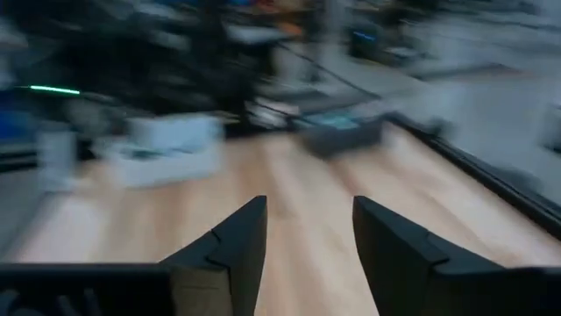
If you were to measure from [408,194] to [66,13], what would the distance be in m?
0.517

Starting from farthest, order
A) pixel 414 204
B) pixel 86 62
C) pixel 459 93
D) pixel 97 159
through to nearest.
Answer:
pixel 459 93, pixel 97 159, pixel 414 204, pixel 86 62

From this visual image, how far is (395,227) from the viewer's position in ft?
0.257

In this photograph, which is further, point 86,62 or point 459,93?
point 459,93

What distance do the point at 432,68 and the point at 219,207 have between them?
445.6 cm

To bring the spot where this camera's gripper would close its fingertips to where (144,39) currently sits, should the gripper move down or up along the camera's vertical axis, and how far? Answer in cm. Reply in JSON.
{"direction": "up", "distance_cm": 15.6}

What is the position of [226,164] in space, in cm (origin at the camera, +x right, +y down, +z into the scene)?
(-12.1, 1.0, 58.4)

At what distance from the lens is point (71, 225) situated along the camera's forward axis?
1.457 feet

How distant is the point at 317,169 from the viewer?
1.813 feet

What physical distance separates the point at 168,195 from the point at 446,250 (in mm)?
502

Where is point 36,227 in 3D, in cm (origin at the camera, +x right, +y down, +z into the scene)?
(-39.2, 10.7, 44.2)

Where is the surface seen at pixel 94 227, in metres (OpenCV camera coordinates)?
(-0.296, 0.106, 0.436)

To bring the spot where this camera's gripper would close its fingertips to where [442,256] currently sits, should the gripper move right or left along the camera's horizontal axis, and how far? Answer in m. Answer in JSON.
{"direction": "right", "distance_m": 0.024}

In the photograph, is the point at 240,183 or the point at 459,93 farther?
the point at 459,93

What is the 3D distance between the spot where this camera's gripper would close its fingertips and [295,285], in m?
0.264

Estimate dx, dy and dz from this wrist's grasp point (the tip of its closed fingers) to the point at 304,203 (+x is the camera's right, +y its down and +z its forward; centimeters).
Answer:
(2.0, 5.3, 35.8)

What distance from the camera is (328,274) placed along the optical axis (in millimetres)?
349

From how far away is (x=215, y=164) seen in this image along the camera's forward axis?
557 millimetres

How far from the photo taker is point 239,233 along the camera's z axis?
0.240 feet

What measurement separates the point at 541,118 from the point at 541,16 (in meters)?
1.959

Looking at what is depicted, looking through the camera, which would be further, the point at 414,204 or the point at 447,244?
the point at 414,204

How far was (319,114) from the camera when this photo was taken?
65.3 cm

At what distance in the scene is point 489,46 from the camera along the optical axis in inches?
159.05

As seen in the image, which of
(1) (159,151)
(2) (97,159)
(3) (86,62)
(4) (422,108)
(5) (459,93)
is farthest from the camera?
(5) (459,93)

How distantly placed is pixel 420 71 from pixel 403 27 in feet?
2.916

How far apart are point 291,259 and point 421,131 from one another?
1.441ft

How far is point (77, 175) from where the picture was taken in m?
0.574
